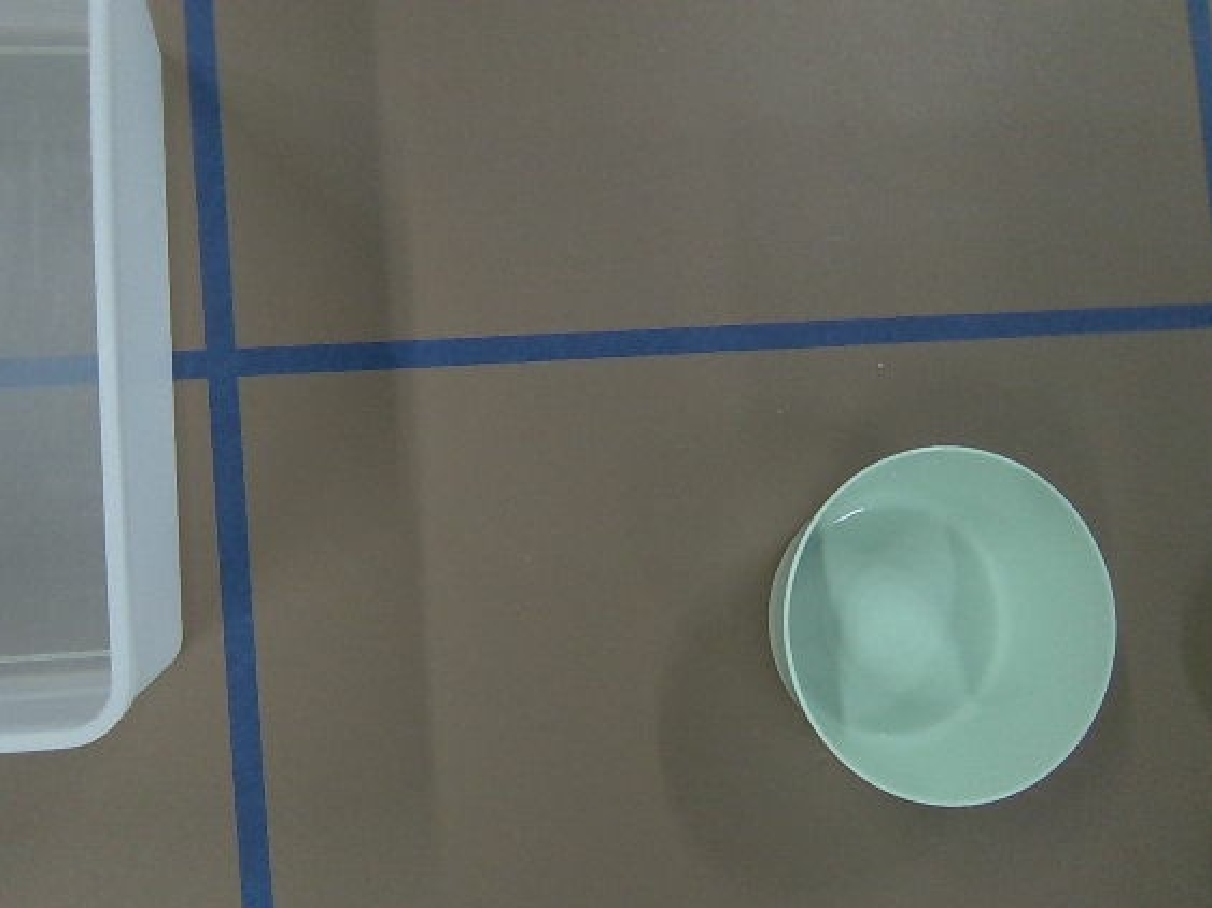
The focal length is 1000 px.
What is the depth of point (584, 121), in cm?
36.8
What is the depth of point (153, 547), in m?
0.288
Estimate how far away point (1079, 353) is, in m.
0.393
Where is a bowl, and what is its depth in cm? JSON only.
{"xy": [946, 625], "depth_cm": 37.6}
